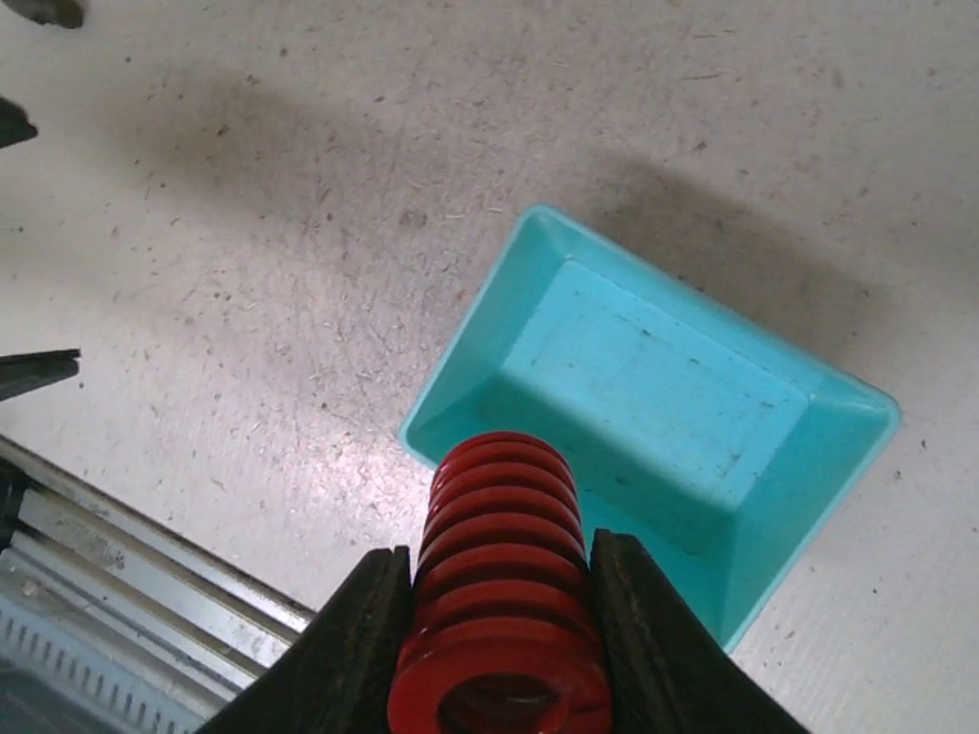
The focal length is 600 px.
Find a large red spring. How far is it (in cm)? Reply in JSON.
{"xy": [500, 650], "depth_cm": 7.3}
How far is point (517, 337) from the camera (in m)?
0.287
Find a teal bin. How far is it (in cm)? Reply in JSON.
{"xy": [712, 442], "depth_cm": 26.6}
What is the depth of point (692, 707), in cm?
5.0
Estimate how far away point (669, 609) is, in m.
0.066
